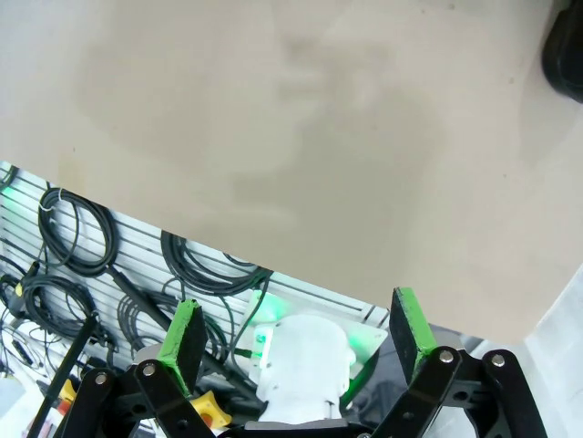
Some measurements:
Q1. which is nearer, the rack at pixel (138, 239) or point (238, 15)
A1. Point (238, 15) is nearer the lens.

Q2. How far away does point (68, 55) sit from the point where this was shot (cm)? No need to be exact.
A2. The camera is 24 centimeters from point (68, 55).

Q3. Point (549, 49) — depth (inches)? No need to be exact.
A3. Around 8 inches.

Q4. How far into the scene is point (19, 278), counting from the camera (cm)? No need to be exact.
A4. 59 centimeters, roughly.

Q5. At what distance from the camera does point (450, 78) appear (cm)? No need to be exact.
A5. 23 centimeters from the camera.

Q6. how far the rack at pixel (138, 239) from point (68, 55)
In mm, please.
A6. About 329 millimeters, straight-line.

